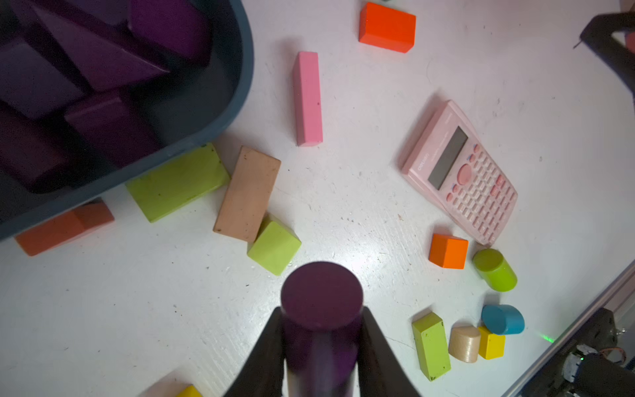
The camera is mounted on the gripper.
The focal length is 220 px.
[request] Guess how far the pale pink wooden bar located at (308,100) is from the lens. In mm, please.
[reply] 161
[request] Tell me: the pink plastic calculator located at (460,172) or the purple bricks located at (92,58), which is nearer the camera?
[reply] purple bricks
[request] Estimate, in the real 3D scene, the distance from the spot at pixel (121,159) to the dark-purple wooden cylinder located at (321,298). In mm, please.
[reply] 156
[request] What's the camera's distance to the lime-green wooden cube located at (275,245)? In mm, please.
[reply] 161
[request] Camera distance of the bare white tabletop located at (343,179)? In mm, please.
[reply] 202
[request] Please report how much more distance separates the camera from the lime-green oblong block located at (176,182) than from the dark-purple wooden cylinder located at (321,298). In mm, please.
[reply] 80
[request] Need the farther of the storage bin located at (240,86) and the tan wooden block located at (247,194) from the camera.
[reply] tan wooden block
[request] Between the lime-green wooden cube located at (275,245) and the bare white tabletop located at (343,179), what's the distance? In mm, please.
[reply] 83
